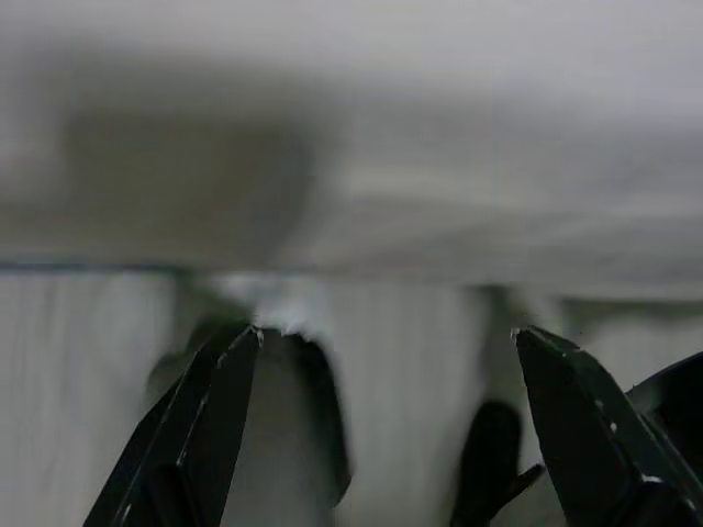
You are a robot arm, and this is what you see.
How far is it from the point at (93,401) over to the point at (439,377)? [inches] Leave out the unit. 15.4
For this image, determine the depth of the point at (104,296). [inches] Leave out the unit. 18.3
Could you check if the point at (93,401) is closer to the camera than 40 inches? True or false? true
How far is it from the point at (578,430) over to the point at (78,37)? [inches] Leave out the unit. 4.7
